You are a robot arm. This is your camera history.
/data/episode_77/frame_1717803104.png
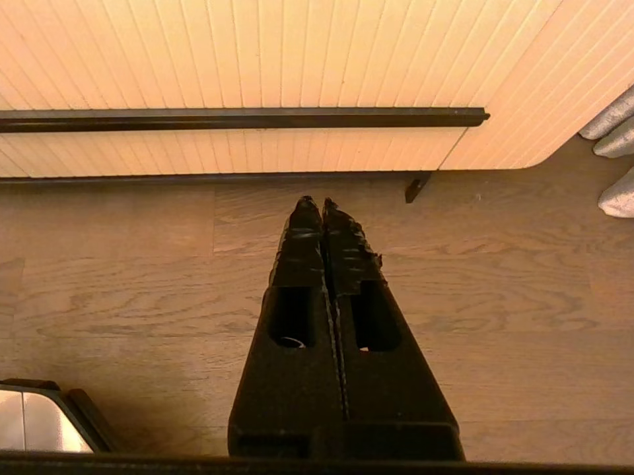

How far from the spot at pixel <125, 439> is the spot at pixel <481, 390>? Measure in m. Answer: 0.507 m
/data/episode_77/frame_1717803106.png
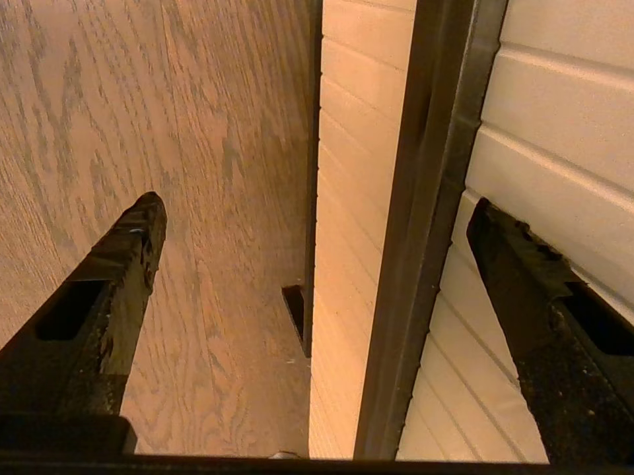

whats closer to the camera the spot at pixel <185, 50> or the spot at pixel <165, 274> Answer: the spot at pixel <185, 50>
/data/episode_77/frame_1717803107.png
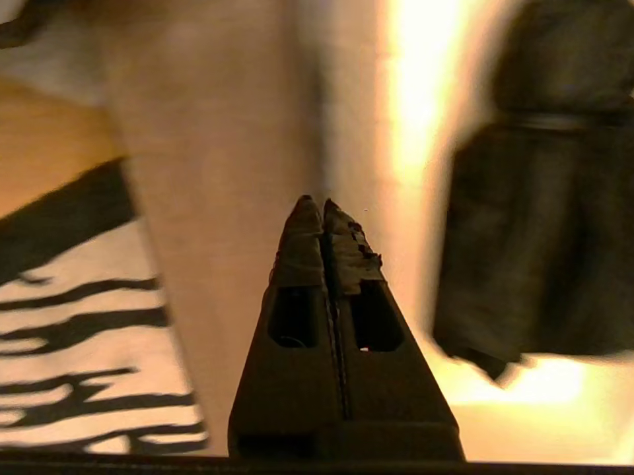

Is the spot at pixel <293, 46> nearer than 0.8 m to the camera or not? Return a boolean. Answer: true
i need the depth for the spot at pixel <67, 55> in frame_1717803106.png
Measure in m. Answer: 0.316 m
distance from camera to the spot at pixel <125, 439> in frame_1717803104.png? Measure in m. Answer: 0.559 m
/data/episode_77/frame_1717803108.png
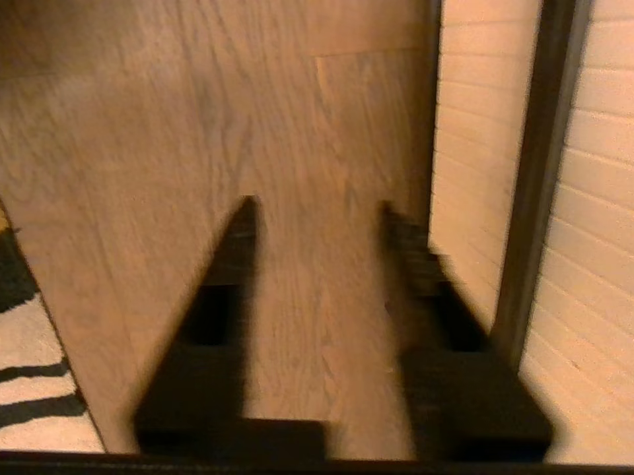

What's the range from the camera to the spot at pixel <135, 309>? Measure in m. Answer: 0.516 m
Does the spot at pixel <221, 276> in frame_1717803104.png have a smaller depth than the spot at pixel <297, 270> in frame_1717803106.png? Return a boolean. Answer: false
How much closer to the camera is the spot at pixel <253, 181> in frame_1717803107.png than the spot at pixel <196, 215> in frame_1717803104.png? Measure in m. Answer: 0.116 m
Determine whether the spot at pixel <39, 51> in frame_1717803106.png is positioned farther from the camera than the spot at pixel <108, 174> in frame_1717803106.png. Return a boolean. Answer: false
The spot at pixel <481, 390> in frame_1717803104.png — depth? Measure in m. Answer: 0.634 m
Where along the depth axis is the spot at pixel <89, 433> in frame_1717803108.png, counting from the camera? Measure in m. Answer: 0.571 m
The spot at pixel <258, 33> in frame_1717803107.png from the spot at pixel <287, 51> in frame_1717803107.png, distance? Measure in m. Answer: 0.038 m
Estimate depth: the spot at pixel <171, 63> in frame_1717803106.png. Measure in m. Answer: 0.348 m
